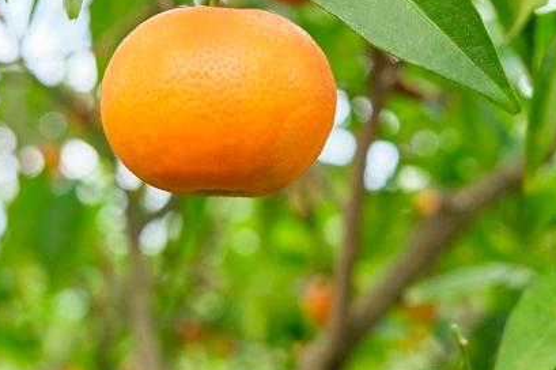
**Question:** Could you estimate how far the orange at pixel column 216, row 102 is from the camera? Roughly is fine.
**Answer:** 19 in

